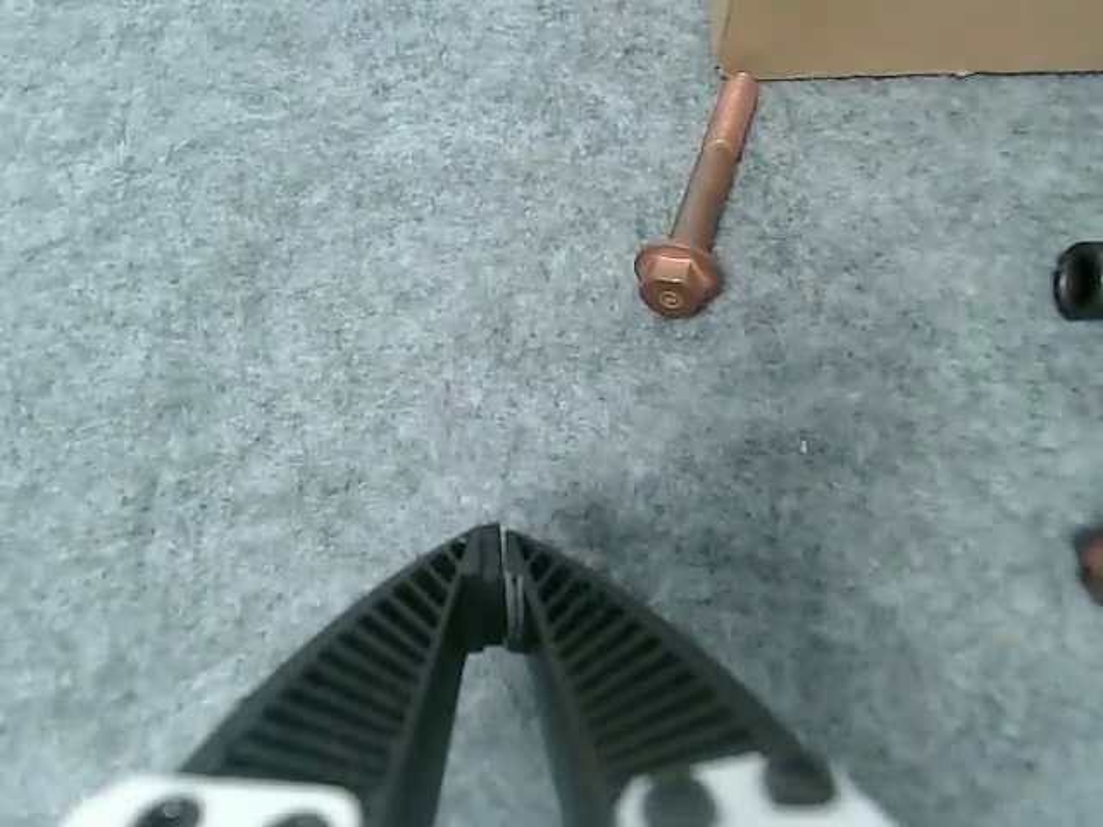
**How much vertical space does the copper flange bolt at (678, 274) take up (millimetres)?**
17 millimeters

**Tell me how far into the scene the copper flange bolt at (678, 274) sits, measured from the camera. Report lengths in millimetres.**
177 millimeters

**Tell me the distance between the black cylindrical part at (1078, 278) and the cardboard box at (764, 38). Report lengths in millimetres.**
97 millimeters

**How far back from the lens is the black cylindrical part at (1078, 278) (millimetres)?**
180 millimeters

